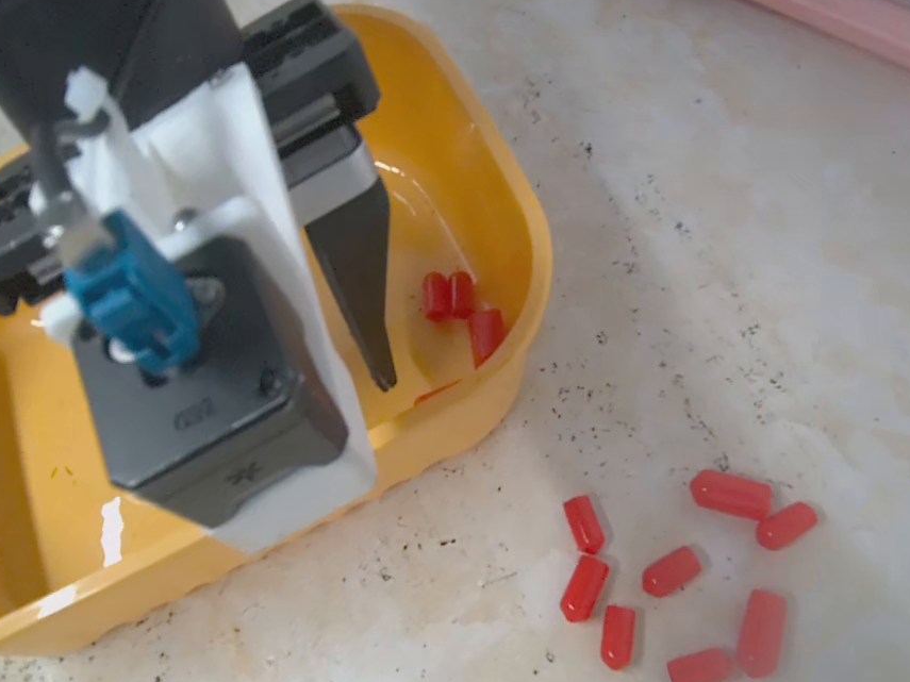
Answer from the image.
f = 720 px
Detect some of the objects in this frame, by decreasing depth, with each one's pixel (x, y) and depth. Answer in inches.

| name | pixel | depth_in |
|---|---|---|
| red capsule | [724, 493] | 9.1 |
| red capsule | [588, 581] | 9.0 |
| red capsule | [673, 571] | 8.9 |
| red capsule | [776, 532] | 8.9 |
| red capsule | [618, 632] | 8.8 |
| red capsule | [763, 627] | 8.5 |

